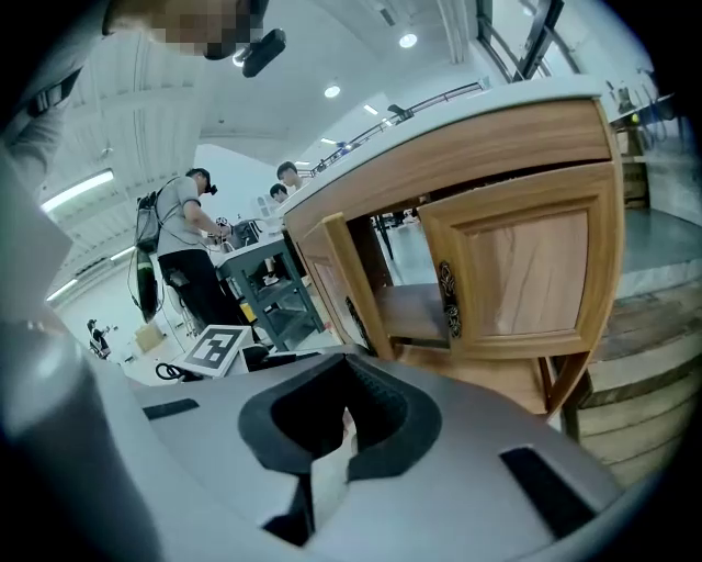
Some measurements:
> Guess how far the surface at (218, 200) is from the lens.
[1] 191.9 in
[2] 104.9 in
2
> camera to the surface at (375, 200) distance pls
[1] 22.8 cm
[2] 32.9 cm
1
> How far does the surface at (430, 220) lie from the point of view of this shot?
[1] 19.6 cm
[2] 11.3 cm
1
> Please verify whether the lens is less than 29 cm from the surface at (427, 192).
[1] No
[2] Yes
2
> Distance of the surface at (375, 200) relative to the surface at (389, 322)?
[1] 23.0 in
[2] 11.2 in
2
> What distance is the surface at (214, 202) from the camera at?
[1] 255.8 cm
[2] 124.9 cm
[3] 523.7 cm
1
